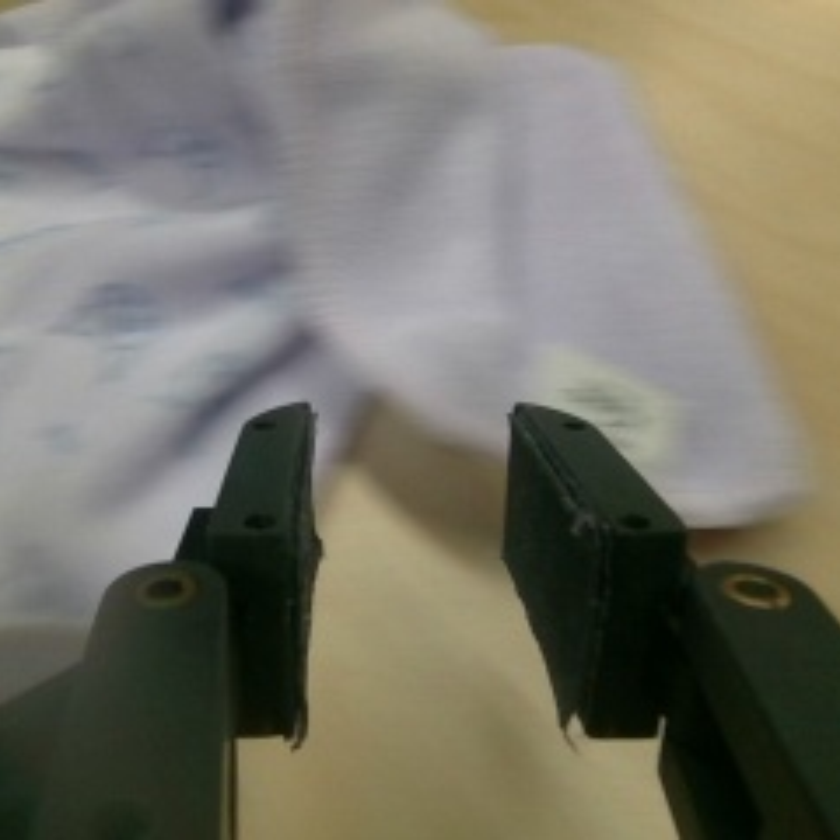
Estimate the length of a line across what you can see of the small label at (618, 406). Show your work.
Actual span ~ 3.7 cm
Edges: (539, 353), (672, 443)
Apparent span = sqrt((672 - 539)**2 + (443 - 353)**2) = 161 px
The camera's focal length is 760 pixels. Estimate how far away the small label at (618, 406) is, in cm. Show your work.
Depth = focal length * actual span / apparent span = 760 * 3.7 / 161 = 17.5 cm
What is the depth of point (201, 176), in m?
0.219
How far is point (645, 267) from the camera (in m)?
0.193
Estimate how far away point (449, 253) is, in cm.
19.9
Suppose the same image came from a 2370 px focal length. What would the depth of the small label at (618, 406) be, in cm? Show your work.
Depth = focal length * actual span / apparent span = 2370 * 3.7 / 161 = 54.5 cm
